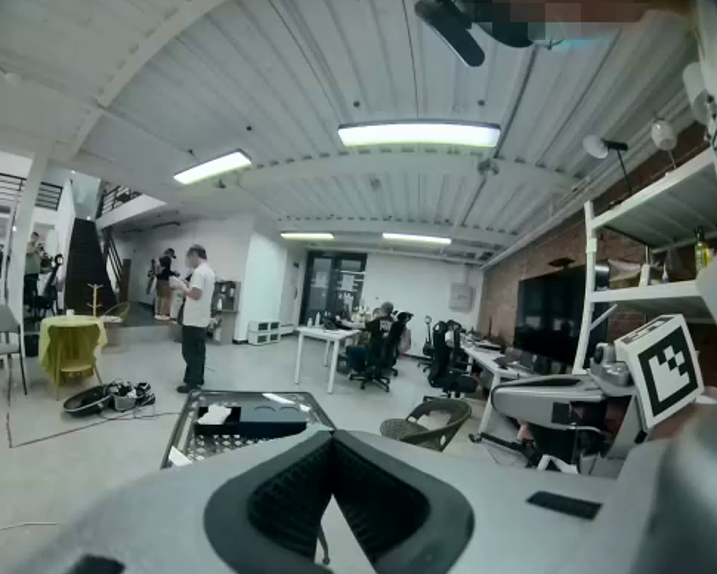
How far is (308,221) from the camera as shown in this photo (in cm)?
485.5

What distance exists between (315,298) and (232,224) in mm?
2581

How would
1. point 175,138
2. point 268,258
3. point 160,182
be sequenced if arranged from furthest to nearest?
point 268,258
point 160,182
point 175,138

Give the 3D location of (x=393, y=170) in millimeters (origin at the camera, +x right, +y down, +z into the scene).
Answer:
(422, -1332, 2489)

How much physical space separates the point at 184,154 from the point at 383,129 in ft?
8.632

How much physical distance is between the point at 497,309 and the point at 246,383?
446.8 centimetres

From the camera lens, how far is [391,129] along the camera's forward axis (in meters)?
1.573

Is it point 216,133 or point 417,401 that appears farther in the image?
point 417,401

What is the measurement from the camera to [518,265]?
3.494 m

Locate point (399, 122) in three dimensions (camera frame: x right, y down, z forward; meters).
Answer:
(0.332, -1.232, 1.520)

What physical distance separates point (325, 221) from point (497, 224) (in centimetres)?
331.3

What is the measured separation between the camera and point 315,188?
135.77 inches

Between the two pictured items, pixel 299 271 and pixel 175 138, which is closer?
pixel 175 138

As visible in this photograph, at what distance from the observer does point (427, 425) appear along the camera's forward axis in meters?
2.182

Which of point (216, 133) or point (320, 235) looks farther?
point (320, 235)

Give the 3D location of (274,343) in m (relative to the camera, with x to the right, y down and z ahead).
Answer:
(-1.896, 1.269, 4.679)

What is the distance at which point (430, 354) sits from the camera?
15.319ft

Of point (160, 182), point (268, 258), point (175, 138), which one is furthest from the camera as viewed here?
point (268, 258)

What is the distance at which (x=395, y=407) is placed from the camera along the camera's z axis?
253.2 centimetres

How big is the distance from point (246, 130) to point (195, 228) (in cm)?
358.2

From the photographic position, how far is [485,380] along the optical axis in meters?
3.324

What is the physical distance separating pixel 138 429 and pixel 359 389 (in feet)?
8.595

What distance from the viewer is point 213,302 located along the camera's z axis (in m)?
4.067
